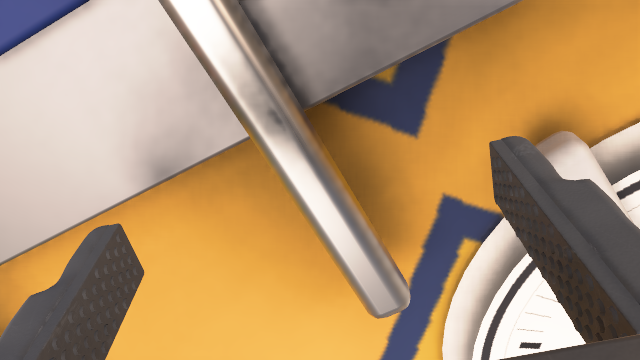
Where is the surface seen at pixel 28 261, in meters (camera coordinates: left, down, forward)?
(0.123, 0.034, 0.215)

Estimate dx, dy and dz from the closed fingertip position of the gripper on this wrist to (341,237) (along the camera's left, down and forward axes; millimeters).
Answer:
(-11, 10, 16)

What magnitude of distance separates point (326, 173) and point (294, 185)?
0.035 ft

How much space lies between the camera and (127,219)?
0.206 metres

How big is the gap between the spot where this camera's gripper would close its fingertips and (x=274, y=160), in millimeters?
19

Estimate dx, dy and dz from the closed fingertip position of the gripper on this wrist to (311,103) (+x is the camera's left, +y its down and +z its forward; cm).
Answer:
(-0.1, -3.4, 1.1)

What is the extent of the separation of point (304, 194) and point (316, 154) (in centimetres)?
1.4

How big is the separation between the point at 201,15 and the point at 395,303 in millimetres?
116

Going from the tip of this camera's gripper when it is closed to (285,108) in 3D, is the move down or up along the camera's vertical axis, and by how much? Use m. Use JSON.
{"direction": "up", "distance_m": 0.030}

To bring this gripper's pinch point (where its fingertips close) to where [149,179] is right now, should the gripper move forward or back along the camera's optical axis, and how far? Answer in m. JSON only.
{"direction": "forward", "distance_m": 0.023}

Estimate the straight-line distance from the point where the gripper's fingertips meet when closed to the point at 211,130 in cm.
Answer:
4.4

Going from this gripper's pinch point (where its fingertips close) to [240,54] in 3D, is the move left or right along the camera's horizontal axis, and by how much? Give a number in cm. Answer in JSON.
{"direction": "left", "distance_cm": 1.8}

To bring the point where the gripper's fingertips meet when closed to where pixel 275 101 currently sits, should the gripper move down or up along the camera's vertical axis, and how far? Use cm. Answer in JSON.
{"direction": "up", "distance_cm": 3.2}

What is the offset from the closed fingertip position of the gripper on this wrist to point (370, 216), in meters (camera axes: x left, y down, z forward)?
(-0.025, 0.005, 0.052)

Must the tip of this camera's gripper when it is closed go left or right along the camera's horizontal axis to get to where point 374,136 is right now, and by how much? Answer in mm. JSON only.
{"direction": "right", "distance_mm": 24}

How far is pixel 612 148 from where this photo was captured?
0.626 feet

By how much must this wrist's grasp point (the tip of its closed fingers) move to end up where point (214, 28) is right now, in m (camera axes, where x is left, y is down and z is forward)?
(0.024, -0.050, -0.016)

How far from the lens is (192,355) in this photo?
0.791 feet

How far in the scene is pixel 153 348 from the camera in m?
0.239

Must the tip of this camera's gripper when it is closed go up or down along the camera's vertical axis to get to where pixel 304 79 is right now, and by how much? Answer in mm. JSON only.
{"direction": "up", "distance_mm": 41}
